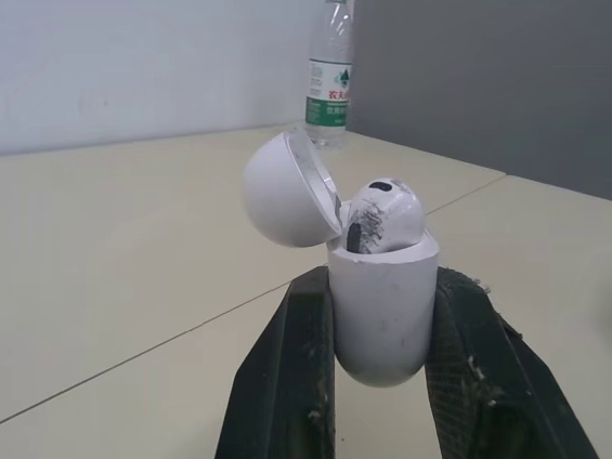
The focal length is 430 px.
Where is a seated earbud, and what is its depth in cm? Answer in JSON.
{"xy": [382, 214], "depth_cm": 7.2}
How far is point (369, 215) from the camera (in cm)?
7.2
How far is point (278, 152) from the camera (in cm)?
7.2
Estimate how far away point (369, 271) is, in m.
0.069
